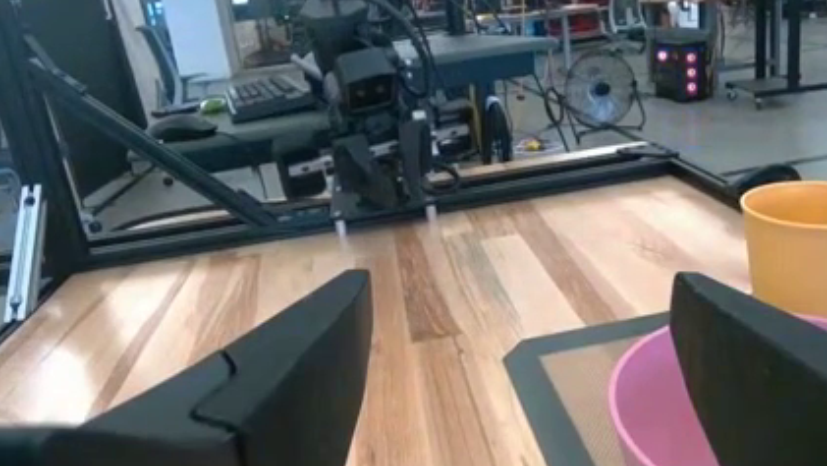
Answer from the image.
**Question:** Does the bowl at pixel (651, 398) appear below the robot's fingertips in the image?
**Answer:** yes

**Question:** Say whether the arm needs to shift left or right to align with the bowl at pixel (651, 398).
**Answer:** right

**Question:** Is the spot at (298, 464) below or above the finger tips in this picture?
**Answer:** below

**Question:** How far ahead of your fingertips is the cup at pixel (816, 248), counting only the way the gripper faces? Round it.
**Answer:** approx. 23 centimeters

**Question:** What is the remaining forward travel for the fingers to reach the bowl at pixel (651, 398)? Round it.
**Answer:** approx. 16 centimeters

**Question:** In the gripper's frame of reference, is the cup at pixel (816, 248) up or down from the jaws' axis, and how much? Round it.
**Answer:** down: 10 centimeters

